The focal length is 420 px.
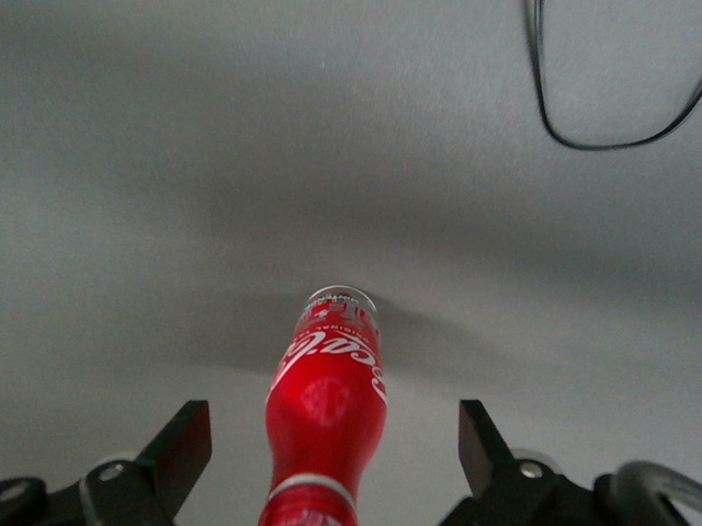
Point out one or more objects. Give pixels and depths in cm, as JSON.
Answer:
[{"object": "bottle", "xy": [330, 385], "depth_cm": 15.2}]

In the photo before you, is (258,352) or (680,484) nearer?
(680,484)

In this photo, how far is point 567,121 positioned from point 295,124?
0.544 ft

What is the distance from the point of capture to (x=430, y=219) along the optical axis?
0.882 feet

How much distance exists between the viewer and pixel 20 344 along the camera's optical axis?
0.946ft

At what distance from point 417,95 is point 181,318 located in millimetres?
209

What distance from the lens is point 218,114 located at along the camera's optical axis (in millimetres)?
256

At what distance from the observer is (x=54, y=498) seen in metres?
0.10

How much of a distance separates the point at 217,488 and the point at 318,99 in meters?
0.28

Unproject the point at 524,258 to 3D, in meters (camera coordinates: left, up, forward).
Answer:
(-0.109, 0.003, 0.274)

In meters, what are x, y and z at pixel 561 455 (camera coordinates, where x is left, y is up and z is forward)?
(-0.149, -0.140, 0.305)

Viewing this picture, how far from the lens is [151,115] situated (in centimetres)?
25.6

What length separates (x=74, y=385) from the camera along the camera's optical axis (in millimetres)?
295

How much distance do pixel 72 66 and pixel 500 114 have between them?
10.18 inches

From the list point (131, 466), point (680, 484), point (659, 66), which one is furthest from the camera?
point (659, 66)

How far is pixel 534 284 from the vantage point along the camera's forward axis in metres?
0.28

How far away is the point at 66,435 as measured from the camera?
30.3 cm

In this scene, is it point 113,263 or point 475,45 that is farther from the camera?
point 113,263
